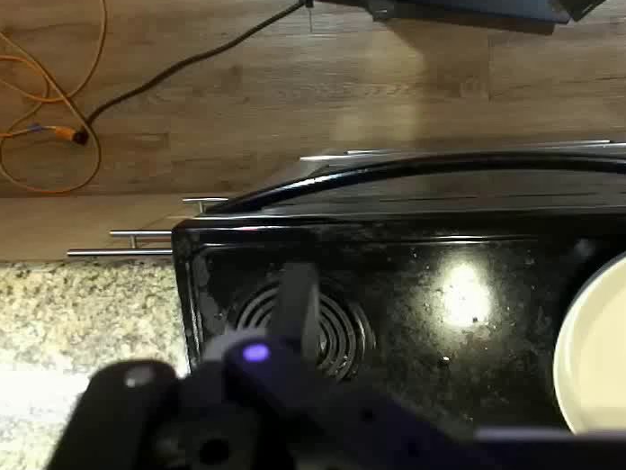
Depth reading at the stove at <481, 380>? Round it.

approx. 78 cm

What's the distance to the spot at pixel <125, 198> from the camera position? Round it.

approx. 166 cm

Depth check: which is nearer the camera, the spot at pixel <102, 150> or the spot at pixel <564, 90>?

the spot at pixel <564, 90>

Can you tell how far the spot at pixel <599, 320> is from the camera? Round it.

approx. 70 cm

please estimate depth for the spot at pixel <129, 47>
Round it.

approx. 166 cm

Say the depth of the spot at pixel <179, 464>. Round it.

approx. 11 cm

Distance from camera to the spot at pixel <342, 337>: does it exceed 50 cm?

yes

